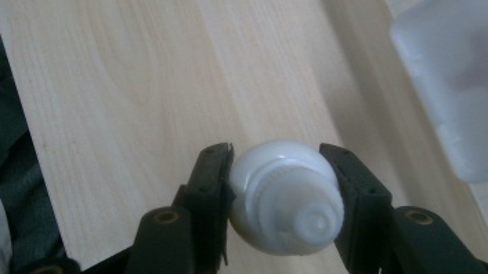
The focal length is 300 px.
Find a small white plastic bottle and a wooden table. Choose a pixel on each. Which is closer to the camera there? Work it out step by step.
Small white plastic bottle: pixel (282, 188), depth ≈ 7.5 cm
Wooden table: pixel (161, 85), depth ≈ 16.4 cm
Comparison: 7.5 < 16.4
Answer: small white plastic bottle
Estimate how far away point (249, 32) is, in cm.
16.8
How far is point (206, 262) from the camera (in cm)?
7.6
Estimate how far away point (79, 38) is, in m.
0.165
